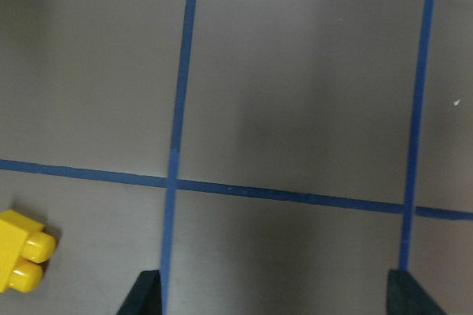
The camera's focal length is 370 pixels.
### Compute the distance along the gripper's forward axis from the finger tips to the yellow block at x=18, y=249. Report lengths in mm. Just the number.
172

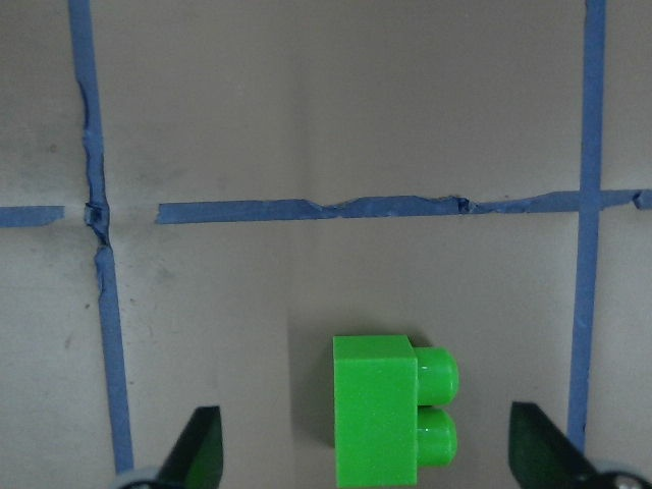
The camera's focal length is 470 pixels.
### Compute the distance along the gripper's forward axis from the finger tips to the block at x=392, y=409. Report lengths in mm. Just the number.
51

